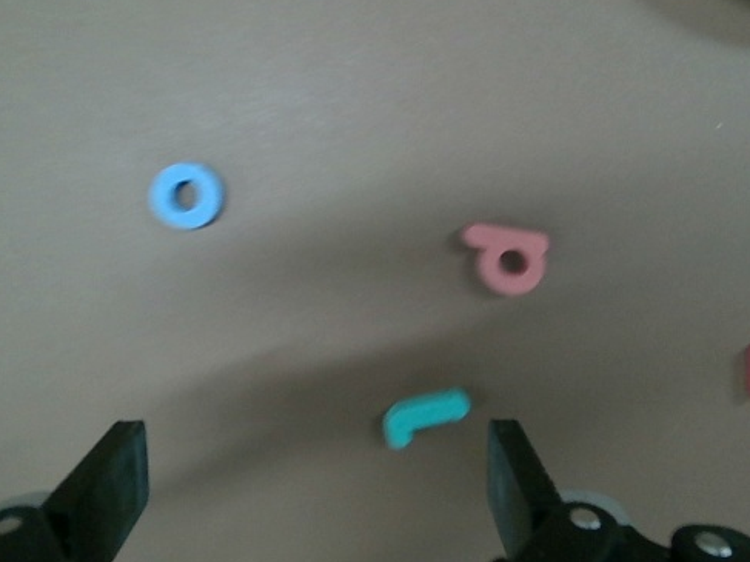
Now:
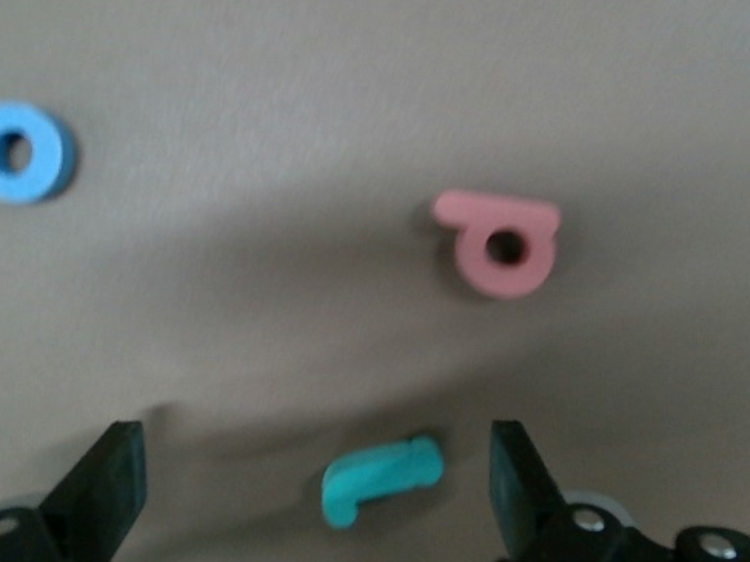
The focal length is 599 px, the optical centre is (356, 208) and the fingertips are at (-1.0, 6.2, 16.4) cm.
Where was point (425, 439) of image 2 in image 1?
[457, 389]
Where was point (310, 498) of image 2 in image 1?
[377, 428]
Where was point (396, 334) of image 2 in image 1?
[436, 319]
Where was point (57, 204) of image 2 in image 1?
[213, 228]
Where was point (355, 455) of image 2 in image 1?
[409, 400]
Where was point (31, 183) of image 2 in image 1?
[195, 215]
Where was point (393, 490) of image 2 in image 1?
[435, 422]
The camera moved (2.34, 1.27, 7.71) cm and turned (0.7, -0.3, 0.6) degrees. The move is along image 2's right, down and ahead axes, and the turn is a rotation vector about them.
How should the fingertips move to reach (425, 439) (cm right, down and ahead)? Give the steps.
Match in image 1: (457, 389)
Lens distortion: small
Corrected for the turn = (457, 389) rotated by (-0.7, 0.3, -0.6) degrees = (463, 396)
Shift in y = 396 - 439 = -43 px
Pixels from centre = 396 - 208 = 188 px
Depth = (focal length * move down - pixels from centre * move ahead) / shift = (599 * 1.27 - 188 * 7.71) / (-43) = (760.73 - 1449.48) / (-43) = -688.75 / (-43) = 16.0 cm
Right of the camera = (x - centre x) * depth / focal length = (425 - 356) * 16.0 / 599 = 1.8 cm
Down from the camera = (y - centre y) * depth / focal length = (439 - 208) * 16.0 / 599 = 6.2 cm
From the fingertips = (right, down, depth) - fingertips = (1.8, 6.2, 16.0) - (-1.0, 6.2, 16.4) = (2.8, 0.0, -0.4) cm
Would closing now pinch that exact spot? maybe
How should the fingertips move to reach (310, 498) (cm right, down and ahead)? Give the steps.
Match in image 1: (377, 428)
Lens distortion: small
Corrected for the turn = (377, 428) rotated by (-0.7, 0.3, -0.6) degrees = (383, 436)
Shift in x = 383 - 310 = 73 px
Pixels from centre = 383 - 356 = 27 px
Depth = (focal length * move right - pixels from centre * move ahead) / shift = (599 * 2.34 - 27 * 7.71) / 73 = (1401.66 - 208.17) / 73 = 1193.49 / 73 = 16.3 cm
Right of the camera = (x - centre x) * depth / focal length = (310 - 356) * 16.3 / 599 = -1.3 cm
Down from the camera = (y - centre y) * depth / focal length = (498 - 208) * 16.3 / 599 = 7.9 cm
From the fingertips = (right, down, depth) - fingertips = (-1.3, 7.9, 16.3) - (-1.0, 6.2, 16.4) = (-0.3, 1.7, -0.1) cm
Would closing now pinch that exact spot? maybe
